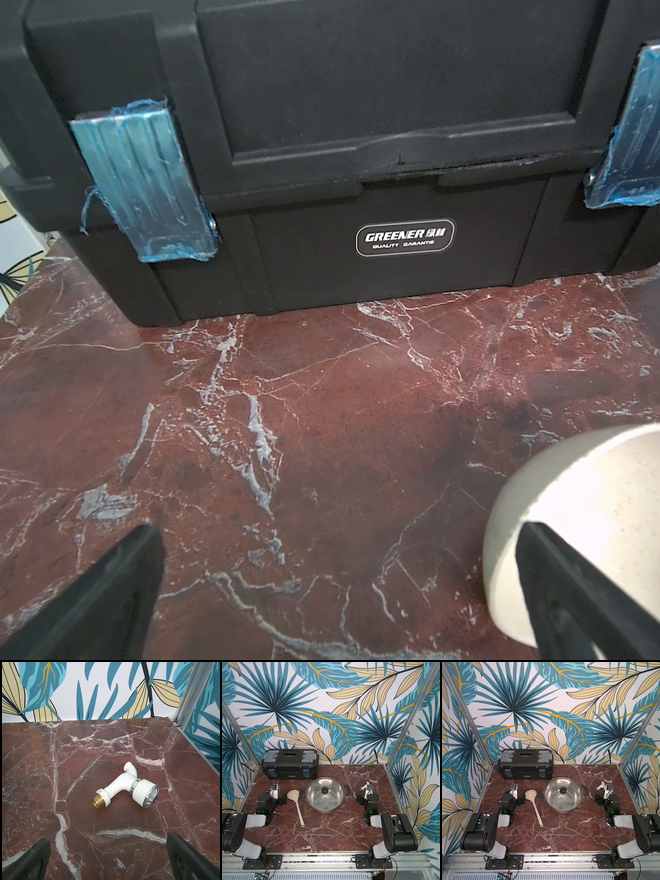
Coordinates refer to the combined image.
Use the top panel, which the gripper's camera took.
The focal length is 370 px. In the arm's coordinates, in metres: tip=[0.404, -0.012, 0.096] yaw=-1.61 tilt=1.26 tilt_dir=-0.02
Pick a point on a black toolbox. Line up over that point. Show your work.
Black toolbox: at (383, 141)
Going straight down, the gripper lands at: (351, 609)
Error right in the image: about 0.025 m
Error up in the image: about 0.156 m
Image right, in the arm's axes = (cos(yaw), sin(yaw)) = (cos(-1.61), sin(-1.61)) = (-0.039, -0.999)
Image up, in the arm's axes = (-sin(yaw), cos(yaw)) = (0.999, -0.039)
Move = error right * image right + error up * image up = 0.025 * (-0.039, -0.999) + 0.156 * (0.999, -0.039) = (0.155, -0.031) m
Target = tip + move = (0.404, -0.012) + (0.155, -0.031) = (0.559, -0.043) m
Distance to move = sqrt(0.155^2 + (-0.031)^2) = 0.158 m
Lined up already (within 0.02 m)? 0.158 >= 0.02, so no
